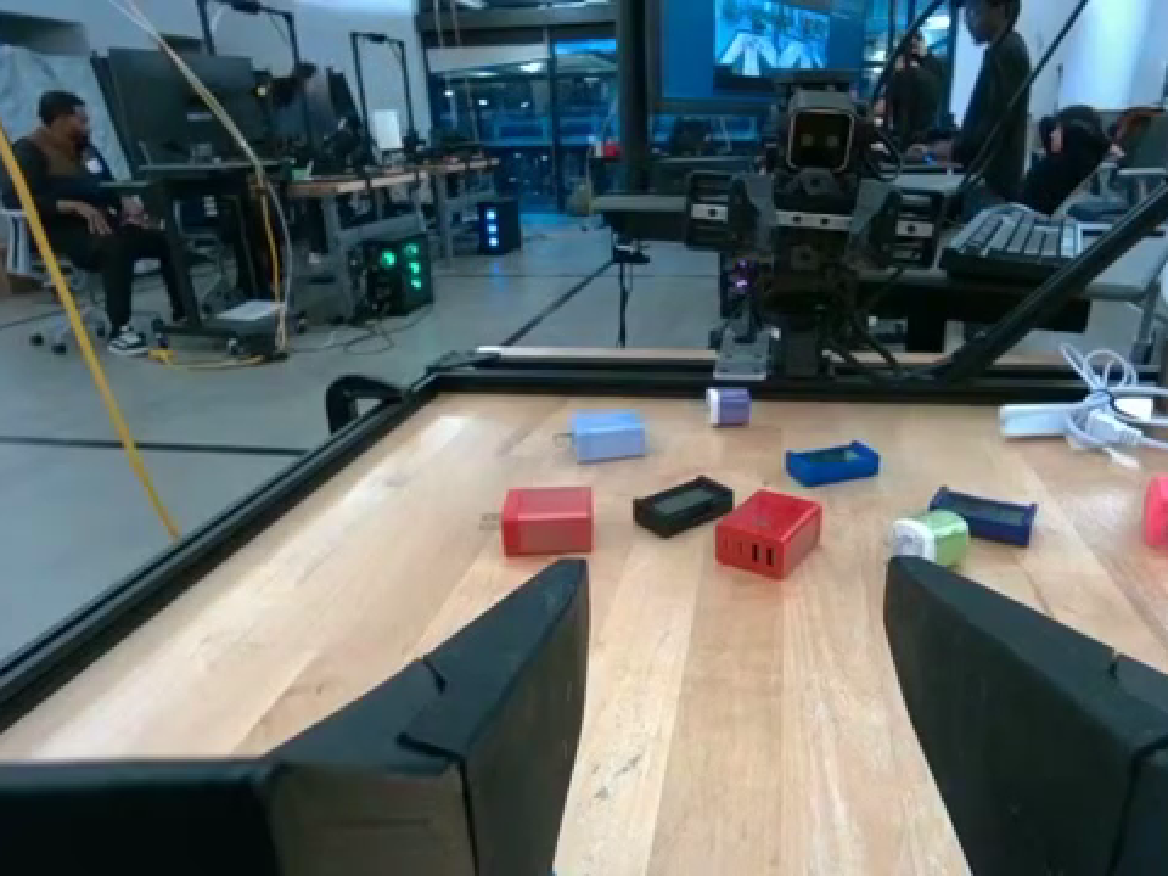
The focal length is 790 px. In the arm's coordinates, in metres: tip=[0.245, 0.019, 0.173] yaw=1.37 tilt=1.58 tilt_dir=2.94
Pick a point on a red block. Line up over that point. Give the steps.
Red block: pixel (770, 531)
Where the gripper would land: below the picture
Error right in the picture ≈ 0.050 m
Error up in the picture ≈ 0.321 m
Picture right, in the arm's axes = (cos(yaw), sin(yaw)) = (cos(1.37), sin(1.37)) = (0.199, 0.980)
Picture up, in the arm's axes = (-sin(yaw), cos(yaw)) = (-0.980, 0.199)
Move = error right · picture right + error up · picture up = 0.050 · (0.199, 0.980) + 0.321 · (-0.980, 0.199) = (-0.305, 0.113) m
New position = tip + move = (0.245, 0.019) + (-0.305, 0.113) = (-0.060, 0.132) m
Distance to move = √((-0.305)² + 0.113²) = 0.325 m
Already lined up (within 0.02 m)? 0.325 ≥ 0.02, so no
